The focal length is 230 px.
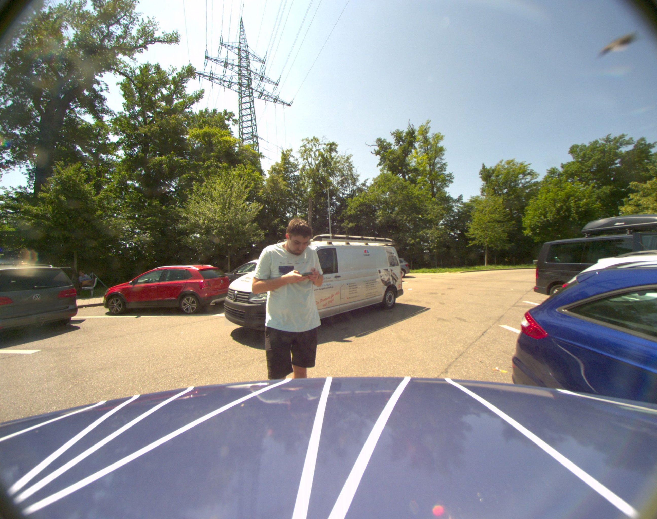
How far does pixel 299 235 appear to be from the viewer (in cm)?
2591

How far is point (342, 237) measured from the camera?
27034 millimetres

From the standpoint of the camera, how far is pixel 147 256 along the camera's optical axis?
20.1 m

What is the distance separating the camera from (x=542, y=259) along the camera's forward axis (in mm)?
6880

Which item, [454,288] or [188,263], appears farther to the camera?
[188,263]

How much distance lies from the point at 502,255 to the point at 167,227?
4502 cm

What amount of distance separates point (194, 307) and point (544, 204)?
33860 mm

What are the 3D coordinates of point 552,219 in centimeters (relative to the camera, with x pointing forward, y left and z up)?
(2422, -2340, 447)

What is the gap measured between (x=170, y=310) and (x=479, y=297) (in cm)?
1073

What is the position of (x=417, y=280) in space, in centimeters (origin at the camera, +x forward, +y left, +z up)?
(1638, -624, -127)

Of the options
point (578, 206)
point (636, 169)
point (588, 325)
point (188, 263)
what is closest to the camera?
point (588, 325)

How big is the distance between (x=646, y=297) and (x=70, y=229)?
17.9m

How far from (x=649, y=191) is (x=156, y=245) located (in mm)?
35091

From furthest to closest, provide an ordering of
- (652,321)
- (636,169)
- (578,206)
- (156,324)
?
(636,169) → (578,206) → (156,324) → (652,321)

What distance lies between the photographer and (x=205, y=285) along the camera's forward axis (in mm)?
6984

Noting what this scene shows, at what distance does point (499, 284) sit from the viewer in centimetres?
1287

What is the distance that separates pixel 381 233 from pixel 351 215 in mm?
4348

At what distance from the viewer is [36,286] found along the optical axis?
551 centimetres

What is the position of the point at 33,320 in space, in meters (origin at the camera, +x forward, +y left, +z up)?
(5.10, 6.55, -1.28)

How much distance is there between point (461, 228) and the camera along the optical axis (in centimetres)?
3358

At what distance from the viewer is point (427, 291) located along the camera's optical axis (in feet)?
35.8

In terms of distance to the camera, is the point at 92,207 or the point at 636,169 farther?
the point at 636,169

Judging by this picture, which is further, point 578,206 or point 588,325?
point 578,206
